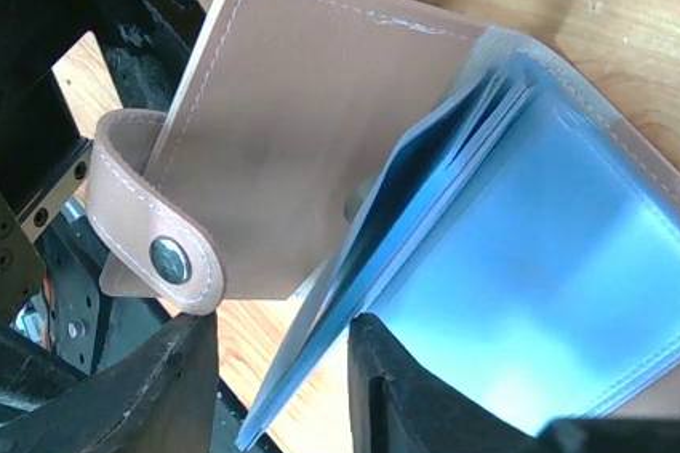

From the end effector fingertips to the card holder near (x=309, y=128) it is 4.3 cm.
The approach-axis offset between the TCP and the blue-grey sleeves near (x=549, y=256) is 1.7 cm.
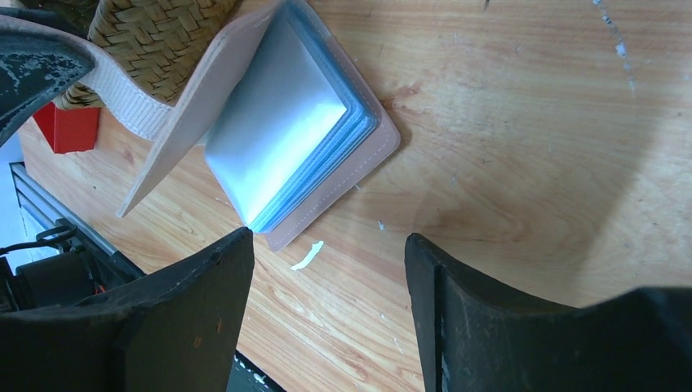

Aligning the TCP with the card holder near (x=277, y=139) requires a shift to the left.
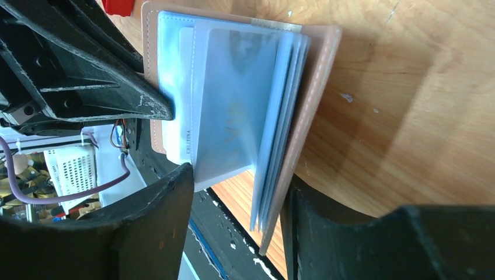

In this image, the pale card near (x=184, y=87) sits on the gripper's left.
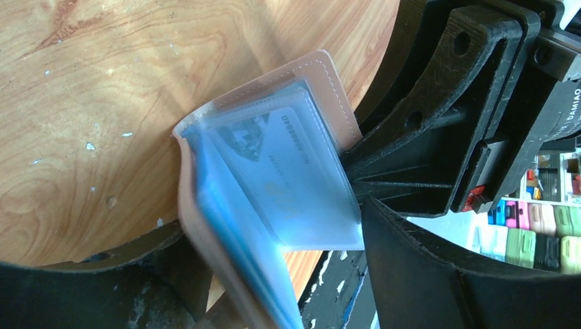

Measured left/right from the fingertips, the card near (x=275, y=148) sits 0.7 cm left.
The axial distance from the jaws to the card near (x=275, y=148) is 0.5 cm.
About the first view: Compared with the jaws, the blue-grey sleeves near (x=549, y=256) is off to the right.
